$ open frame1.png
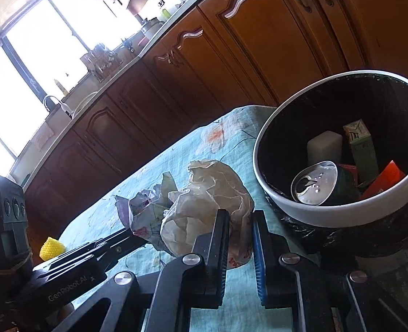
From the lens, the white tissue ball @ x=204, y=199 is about 12.3 centimeters away.
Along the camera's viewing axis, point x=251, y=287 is 15.1 centimeters out.
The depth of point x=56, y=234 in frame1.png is 134.8 centimeters.
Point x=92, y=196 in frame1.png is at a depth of 143.8 centimeters.
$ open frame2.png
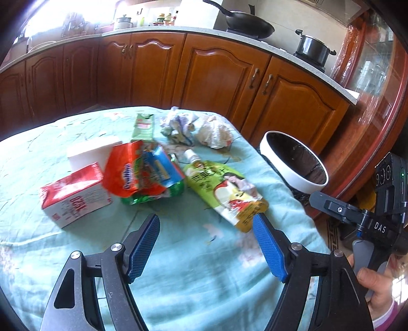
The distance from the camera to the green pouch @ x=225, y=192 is 22.2 centimeters.
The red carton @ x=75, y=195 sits 13.1 centimeters from the camera.
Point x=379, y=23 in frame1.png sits 32.0 centimeters from the camera.
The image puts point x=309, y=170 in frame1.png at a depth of 19.5 centimeters.
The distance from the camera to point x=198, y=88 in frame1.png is 121.9 centimeters.
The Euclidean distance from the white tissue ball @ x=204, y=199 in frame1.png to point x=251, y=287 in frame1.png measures 8.7 centimeters.
